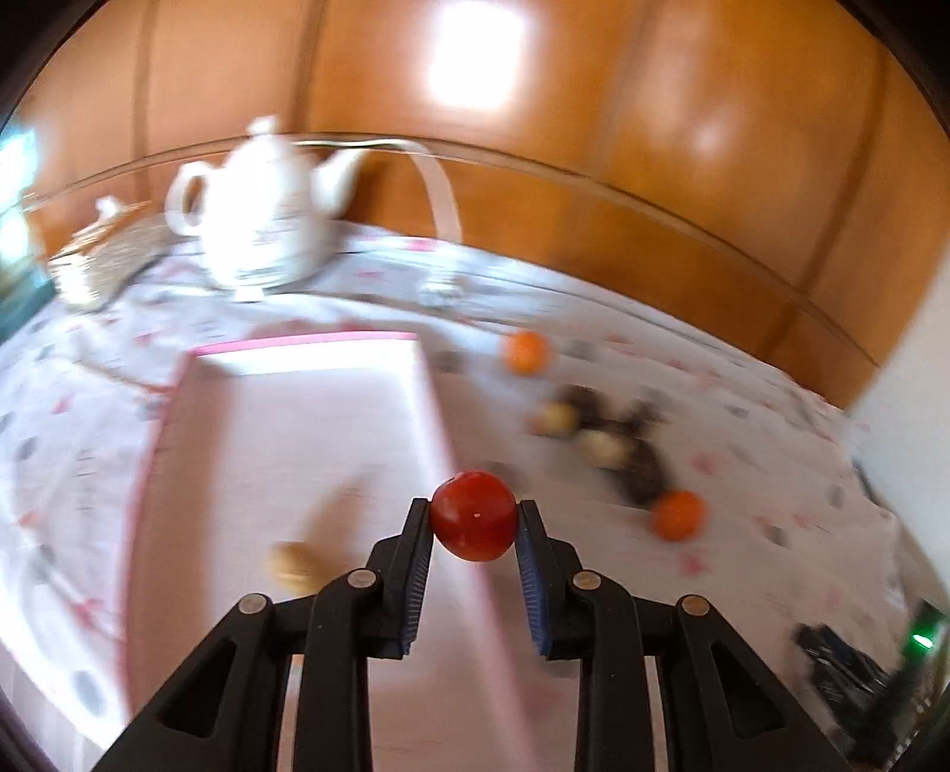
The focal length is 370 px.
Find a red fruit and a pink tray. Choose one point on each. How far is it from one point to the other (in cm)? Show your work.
Red fruit: at (474, 515), depth ≈ 10.9 cm
Pink tray: at (431, 413), depth ≈ 24.7 cm
Gap in the image plane ≈ 4.2 cm
Depth gap = 24.7 - 10.9 = 13.8 cm
Total distance = √(gap in the image plane² + depth gap²) = √(4.2² + 13.8²) = 14.4 cm
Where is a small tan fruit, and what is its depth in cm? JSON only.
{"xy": [293, 566], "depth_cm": 14.9}
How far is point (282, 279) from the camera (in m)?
0.34
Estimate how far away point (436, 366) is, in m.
0.30
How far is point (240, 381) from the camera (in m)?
0.25
